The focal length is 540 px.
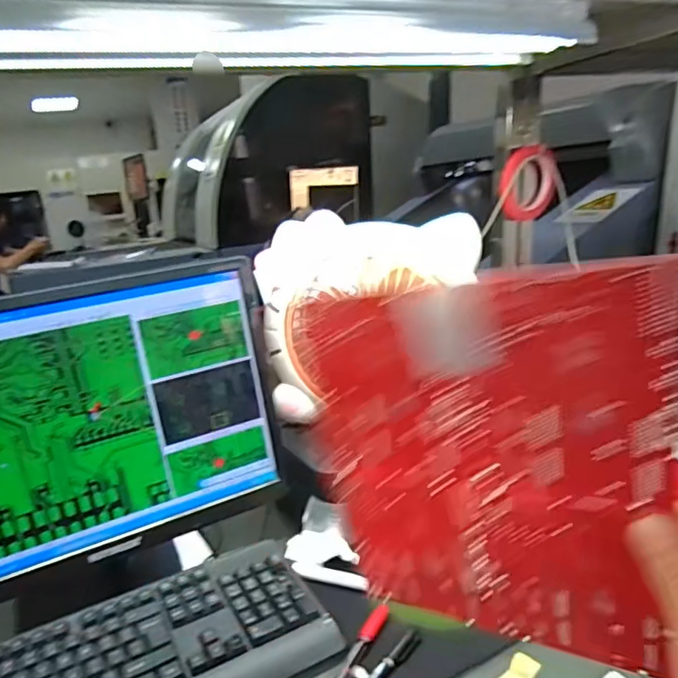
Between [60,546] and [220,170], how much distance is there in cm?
201.9

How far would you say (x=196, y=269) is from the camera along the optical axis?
0.573 m

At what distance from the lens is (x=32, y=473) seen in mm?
487

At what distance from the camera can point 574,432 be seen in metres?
0.301

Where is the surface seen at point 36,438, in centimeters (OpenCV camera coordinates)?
(-29.7, 9.8, 48.9)

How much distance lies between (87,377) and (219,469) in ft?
0.581

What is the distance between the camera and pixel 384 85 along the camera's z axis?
2513 mm

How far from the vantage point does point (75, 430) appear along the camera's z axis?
20.05 inches

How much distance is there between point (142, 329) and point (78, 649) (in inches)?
12.20

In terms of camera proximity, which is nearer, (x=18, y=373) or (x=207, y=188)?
(x=18, y=373)

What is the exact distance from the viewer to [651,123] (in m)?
1.704

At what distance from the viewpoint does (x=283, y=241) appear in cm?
65.0

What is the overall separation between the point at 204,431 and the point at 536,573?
36.5 cm

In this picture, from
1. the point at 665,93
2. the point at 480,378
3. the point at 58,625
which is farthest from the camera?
the point at 665,93

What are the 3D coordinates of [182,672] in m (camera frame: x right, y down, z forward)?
(-0.138, 0.293, 0.435)

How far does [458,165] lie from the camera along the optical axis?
2.276m

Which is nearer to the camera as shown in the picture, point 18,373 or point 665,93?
point 18,373

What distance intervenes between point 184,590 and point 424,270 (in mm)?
434

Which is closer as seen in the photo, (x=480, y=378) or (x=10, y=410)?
(x=480, y=378)

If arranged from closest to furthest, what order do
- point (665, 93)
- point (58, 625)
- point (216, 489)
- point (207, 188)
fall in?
point (58, 625) < point (216, 489) < point (665, 93) < point (207, 188)

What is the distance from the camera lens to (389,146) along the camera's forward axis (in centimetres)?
257.2

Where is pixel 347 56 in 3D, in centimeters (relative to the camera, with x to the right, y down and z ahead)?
(0.5, -31.6, 64.4)
